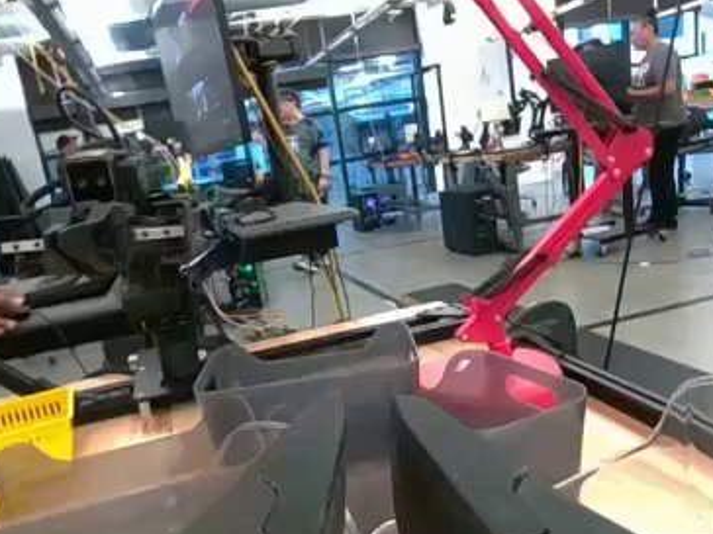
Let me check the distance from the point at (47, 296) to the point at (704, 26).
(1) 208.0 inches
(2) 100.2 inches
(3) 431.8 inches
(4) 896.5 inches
1

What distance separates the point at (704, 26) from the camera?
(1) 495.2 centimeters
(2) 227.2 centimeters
1

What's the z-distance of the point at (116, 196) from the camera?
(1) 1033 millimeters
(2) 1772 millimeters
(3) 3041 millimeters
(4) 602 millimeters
4

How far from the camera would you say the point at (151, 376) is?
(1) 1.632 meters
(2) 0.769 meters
2

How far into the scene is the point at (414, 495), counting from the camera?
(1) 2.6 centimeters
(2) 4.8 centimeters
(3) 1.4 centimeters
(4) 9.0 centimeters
4

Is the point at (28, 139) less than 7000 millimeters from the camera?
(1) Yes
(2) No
1

